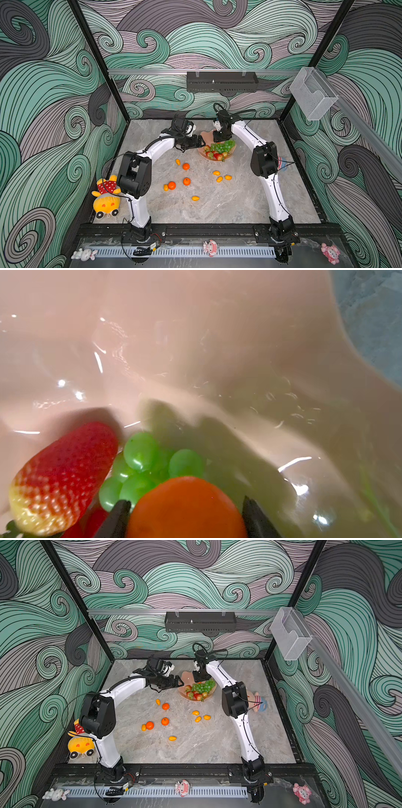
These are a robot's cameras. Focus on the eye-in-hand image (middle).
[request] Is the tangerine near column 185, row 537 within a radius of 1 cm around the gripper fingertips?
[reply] No
